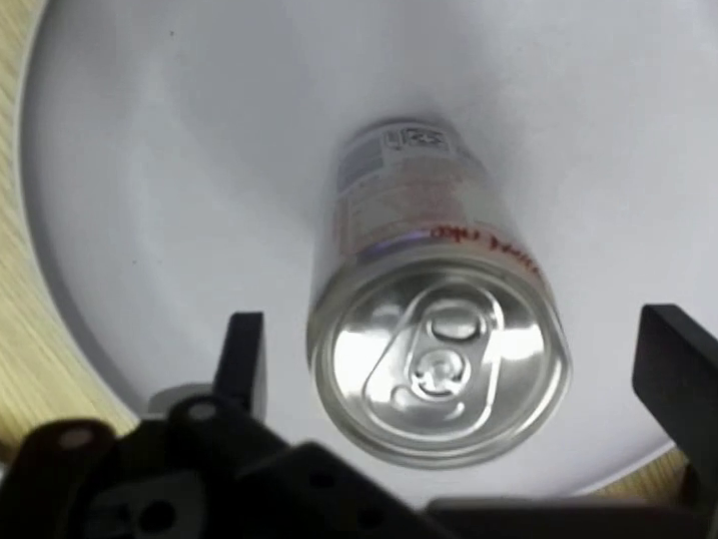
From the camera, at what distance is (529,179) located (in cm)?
24.9

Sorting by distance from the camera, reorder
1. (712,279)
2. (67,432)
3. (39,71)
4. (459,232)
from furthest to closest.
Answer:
(712,279) > (39,71) > (459,232) > (67,432)

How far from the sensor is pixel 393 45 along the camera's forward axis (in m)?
0.231

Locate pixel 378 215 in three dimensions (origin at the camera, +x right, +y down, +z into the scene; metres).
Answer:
(0.004, -0.012, 0.169)

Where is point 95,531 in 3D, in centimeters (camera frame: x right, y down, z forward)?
(-3.8, 3.8, 10.4)

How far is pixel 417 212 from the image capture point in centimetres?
16.2

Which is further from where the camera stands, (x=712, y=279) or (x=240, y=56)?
(x=712, y=279)

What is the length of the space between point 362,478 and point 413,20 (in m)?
0.169

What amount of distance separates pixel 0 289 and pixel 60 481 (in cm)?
19.1

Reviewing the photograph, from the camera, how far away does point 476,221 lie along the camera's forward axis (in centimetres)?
16.0

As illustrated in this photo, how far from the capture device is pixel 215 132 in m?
0.241

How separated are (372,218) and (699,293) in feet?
0.497

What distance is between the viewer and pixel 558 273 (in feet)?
0.862

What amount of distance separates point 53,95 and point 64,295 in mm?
71

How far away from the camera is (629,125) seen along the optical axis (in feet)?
0.792

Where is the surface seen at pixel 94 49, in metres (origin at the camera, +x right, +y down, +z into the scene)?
(-0.084, -0.070, 0.229)

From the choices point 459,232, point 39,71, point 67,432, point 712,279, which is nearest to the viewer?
point 67,432

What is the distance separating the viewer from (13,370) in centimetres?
27.8

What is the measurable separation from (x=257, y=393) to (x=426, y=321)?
0.122 ft

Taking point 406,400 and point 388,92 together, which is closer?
point 406,400

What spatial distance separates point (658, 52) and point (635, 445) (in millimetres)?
146

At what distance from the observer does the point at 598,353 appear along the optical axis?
27.5 cm

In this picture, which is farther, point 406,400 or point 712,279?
point 712,279
